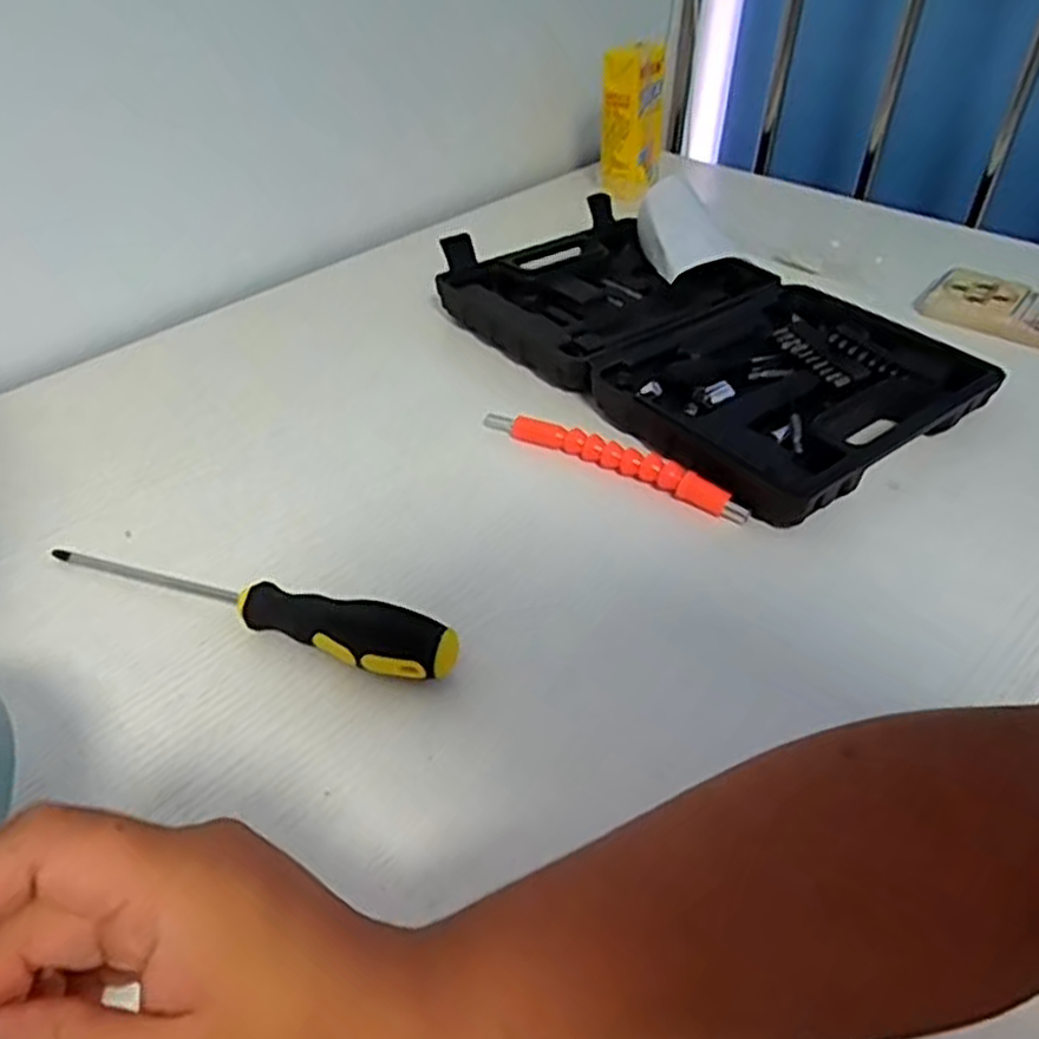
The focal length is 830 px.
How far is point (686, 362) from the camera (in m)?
0.552
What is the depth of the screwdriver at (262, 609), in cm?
38.7
